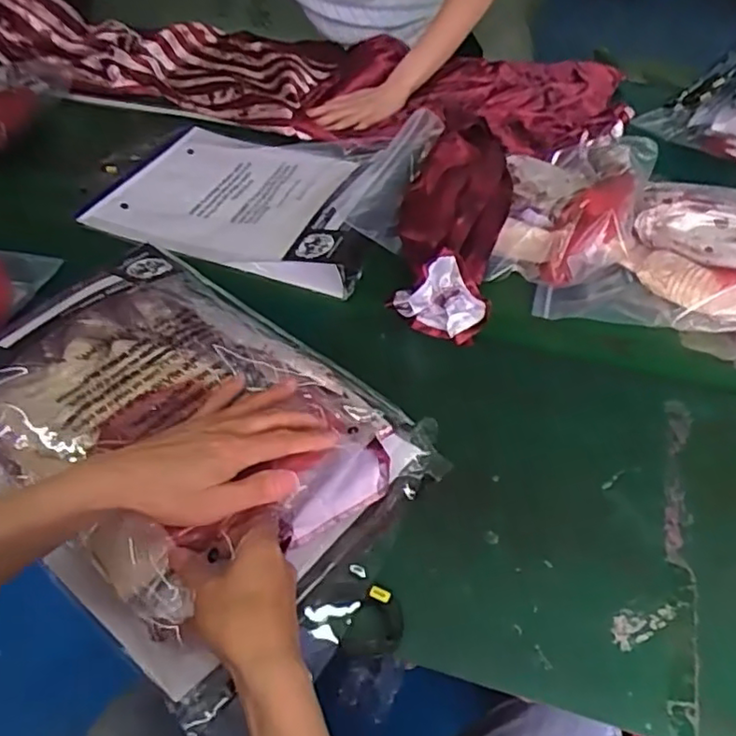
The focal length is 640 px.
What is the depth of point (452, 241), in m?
0.755
